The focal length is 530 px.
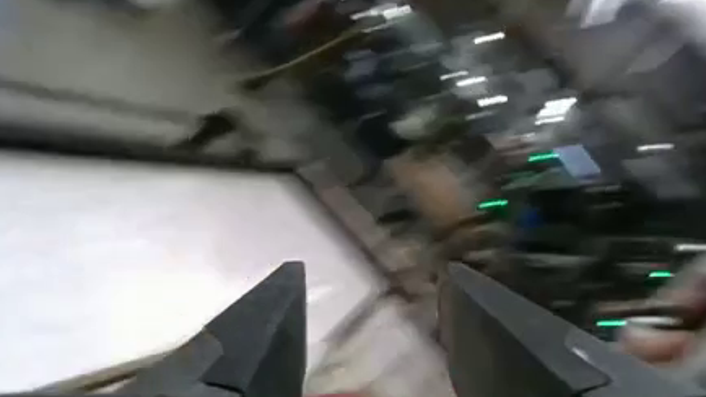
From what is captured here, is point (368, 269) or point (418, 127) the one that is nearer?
point (368, 269)

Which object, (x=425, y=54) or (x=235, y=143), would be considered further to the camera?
(x=425, y=54)

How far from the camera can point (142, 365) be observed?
0.311 metres

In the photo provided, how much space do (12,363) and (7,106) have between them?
2.061 meters

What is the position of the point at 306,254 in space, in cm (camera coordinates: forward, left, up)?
(62.7, 5.6, -6.7)

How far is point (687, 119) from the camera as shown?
4.414 m

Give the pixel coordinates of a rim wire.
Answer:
(116, 376)

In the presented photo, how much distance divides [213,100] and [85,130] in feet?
11.700

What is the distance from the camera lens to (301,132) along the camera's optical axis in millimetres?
4977

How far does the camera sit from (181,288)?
395mm

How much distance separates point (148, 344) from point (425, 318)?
1.693ft

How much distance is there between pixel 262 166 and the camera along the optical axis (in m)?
0.753

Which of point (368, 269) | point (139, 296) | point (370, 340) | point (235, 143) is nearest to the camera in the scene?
point (139, 296)

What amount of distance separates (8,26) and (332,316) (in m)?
2.591

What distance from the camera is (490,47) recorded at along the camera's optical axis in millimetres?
4718

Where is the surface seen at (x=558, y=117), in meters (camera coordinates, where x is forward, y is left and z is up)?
(4.643, -1.770, 0.696)

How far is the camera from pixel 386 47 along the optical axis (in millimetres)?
4886

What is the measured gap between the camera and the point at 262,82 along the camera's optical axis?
16.869 ft
